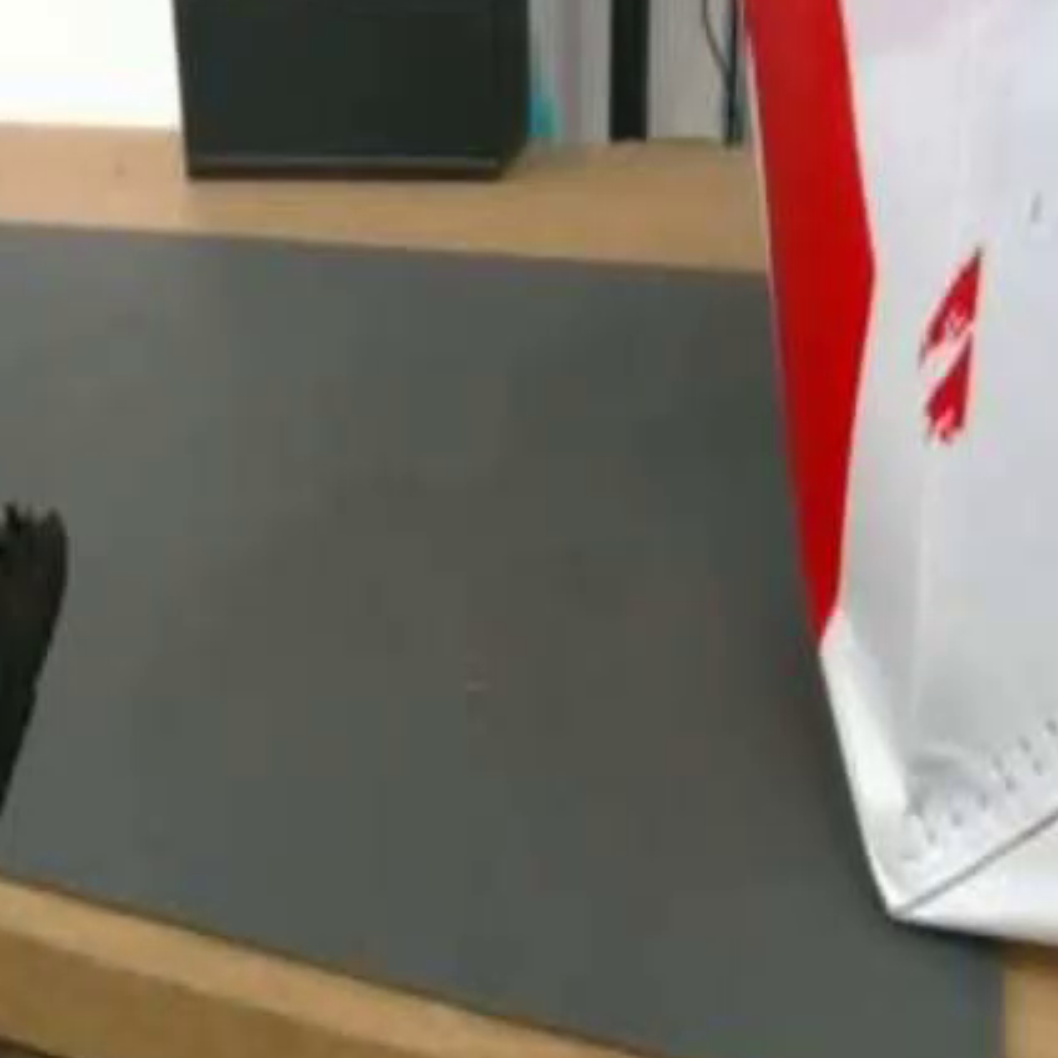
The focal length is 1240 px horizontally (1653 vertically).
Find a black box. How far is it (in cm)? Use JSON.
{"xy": [320, 61], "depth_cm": 73.6}
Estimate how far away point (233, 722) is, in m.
0.320
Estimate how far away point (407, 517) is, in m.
0.405
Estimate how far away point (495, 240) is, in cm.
64.4
